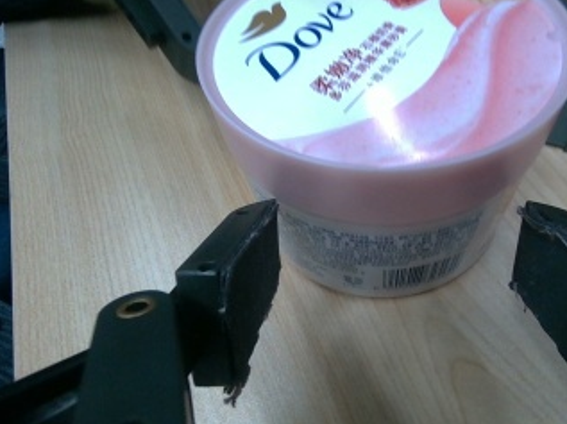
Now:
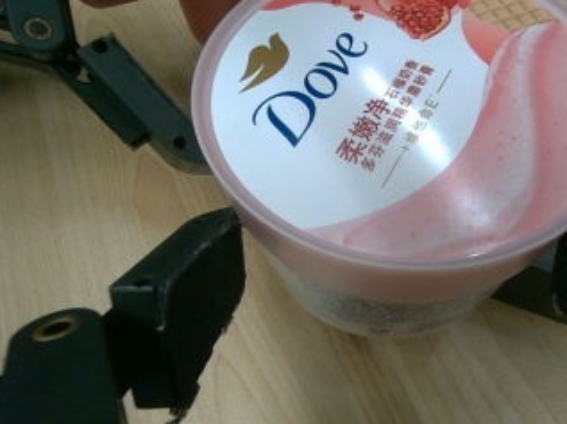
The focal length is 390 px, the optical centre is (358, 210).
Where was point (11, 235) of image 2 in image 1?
[138, 136]
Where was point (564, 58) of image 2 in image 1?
moved
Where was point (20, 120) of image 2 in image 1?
[133, 40]
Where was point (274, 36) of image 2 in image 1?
moved
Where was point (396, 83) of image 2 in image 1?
moved
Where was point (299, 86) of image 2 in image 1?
moved
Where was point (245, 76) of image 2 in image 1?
moved
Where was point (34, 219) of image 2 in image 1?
[159, 121]
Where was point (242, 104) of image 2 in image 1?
moved
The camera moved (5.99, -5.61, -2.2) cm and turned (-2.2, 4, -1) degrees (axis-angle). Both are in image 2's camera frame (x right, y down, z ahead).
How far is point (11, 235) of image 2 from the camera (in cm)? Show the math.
In image 1: (138, 136)
Lens distortion: small
Corrected for the turn = (138, 136) rotated by (2.2, -4, 1) degrees = (100, 112)
Disparity in y = 112 - 235 = -123 px
Pixels from centre = 112 - 210 = -98 px
Depth = (focal length * move down - pixels from centre * move ahead) / disparity = (390 * (-5.61) - (-98) * (-2.2)) / (-123) = (-2187.9 - 215.6) / (-123) = -2403.5 / (-123) = 19.5 cm
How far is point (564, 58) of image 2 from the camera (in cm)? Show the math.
In image 1: it moved, so can't triangulate
Depth: about 7.8 cm
